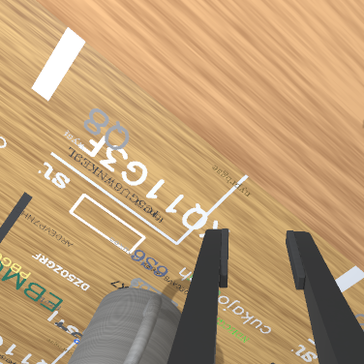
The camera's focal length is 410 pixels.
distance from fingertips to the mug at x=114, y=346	230 millimetres
